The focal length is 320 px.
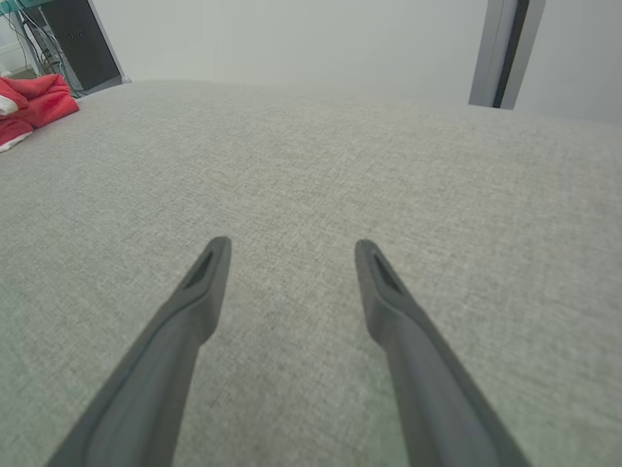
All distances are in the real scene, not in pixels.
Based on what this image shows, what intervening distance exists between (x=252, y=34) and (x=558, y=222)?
66.0 centimetres

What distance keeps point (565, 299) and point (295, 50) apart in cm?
62.0

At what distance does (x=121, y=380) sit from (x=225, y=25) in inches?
29.38

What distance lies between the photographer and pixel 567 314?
0.332ft

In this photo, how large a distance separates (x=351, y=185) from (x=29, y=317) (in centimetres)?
15.8

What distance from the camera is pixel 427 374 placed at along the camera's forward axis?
0.07 meters

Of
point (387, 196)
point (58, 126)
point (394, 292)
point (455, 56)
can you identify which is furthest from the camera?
point (455, 56)

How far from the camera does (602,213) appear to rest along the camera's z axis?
0.14 m

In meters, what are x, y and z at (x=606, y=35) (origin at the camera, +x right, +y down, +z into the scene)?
(0.353, -0.236, 0.368)

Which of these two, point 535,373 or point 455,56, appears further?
point 455,56

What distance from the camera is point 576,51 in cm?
39.2

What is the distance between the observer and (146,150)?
229 mm

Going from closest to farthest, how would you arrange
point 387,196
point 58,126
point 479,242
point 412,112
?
point 479,242 → point 387,196 → point 412,112 → point 58,126

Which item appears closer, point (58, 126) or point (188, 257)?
point (188, 257)

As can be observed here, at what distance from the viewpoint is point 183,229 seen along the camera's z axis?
0.501 ft

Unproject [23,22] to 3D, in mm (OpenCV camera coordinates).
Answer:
(-1298, -956, 1282)

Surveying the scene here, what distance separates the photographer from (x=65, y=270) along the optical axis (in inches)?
5.56

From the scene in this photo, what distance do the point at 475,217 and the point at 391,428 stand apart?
0.310 feet

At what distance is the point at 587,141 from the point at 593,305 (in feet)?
0.44

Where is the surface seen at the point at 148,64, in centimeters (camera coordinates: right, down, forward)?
(-45.2, -47.1, 84.0)

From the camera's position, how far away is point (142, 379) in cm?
6.0

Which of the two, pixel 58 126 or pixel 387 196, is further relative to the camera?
pixel 58 126

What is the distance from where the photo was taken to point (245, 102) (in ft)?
0.99
